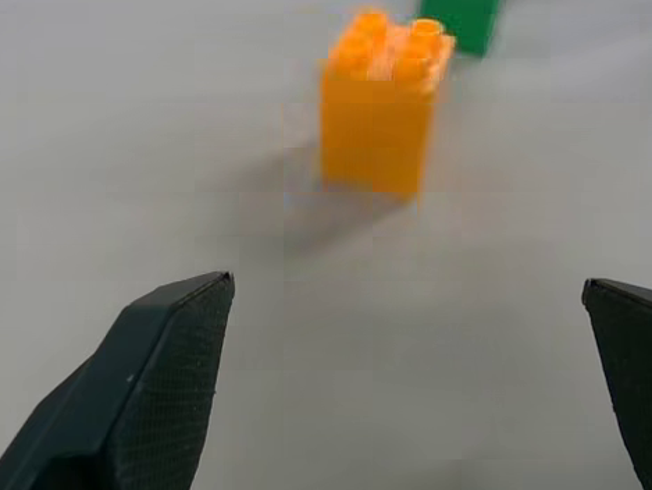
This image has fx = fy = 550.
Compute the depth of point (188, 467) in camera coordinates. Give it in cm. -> 7.8
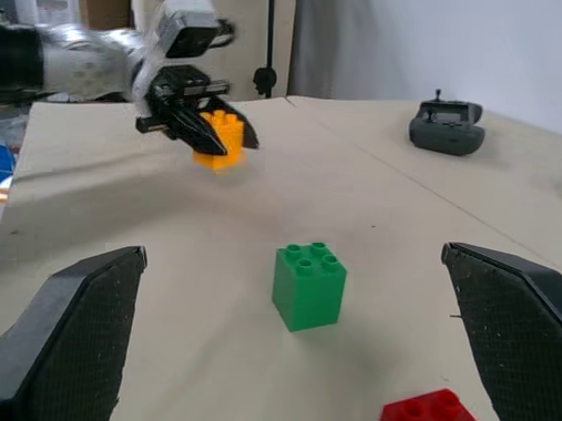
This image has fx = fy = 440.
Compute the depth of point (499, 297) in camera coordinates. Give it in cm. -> 8.0
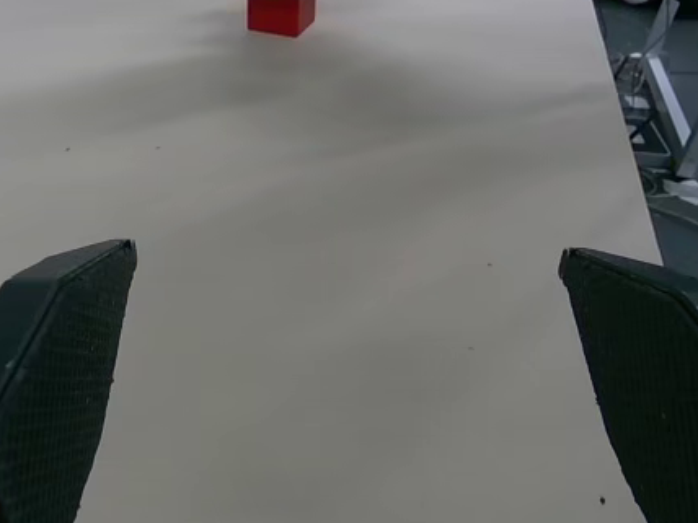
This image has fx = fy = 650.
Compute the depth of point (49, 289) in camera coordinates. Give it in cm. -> 7.3
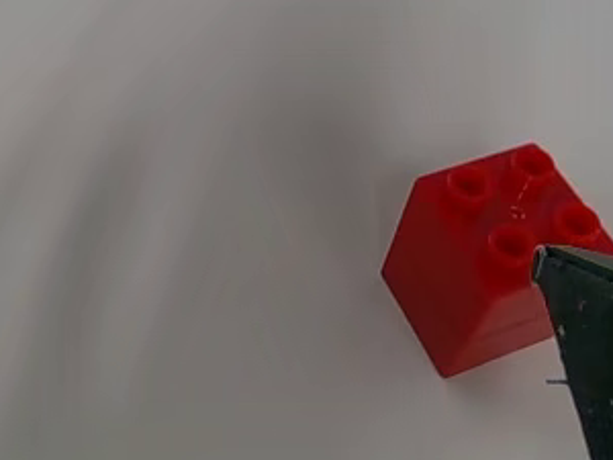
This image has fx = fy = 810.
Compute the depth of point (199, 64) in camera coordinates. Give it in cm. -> 24.4
